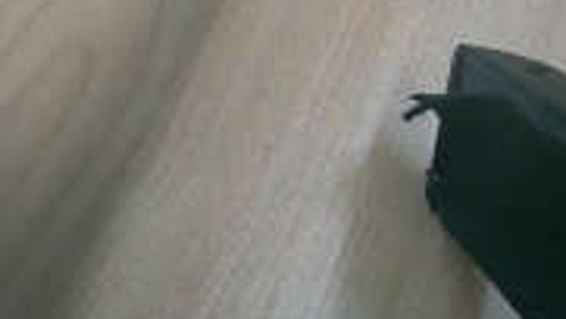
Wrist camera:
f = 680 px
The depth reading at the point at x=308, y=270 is ten centimetres.
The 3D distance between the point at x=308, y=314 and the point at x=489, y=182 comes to three centimetres.
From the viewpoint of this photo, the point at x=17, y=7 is eleven centimetres away.
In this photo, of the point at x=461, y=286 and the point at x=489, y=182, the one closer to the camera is the point at x=489, y=182.
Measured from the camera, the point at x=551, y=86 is eight centimetres away.
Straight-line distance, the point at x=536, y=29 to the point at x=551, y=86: five centimetres.
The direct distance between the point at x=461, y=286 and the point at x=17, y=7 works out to eight centimetres.
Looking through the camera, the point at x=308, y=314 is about ten centimetres away.
